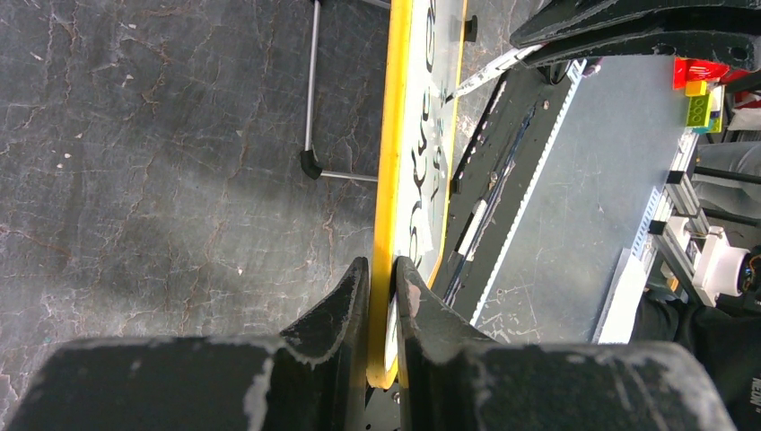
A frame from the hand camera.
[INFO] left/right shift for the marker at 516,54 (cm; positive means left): -8.5
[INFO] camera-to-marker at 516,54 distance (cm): 24.4
